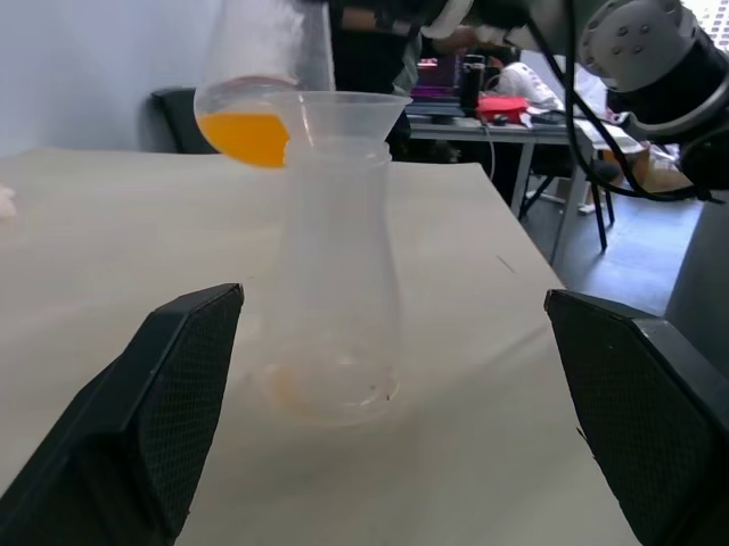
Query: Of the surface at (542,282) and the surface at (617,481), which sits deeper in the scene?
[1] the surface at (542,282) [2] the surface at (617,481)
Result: 1
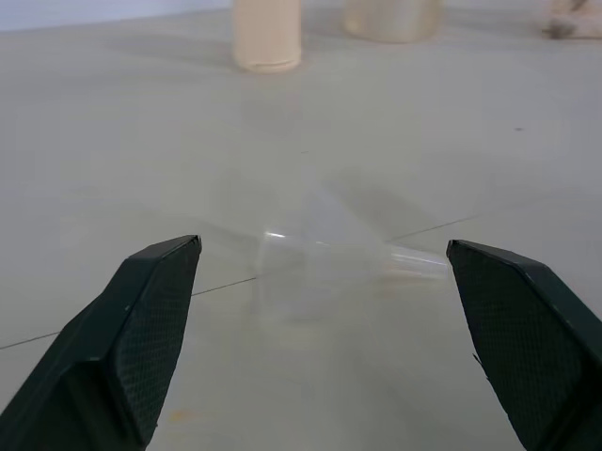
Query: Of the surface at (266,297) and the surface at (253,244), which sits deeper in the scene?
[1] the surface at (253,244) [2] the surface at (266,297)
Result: 1
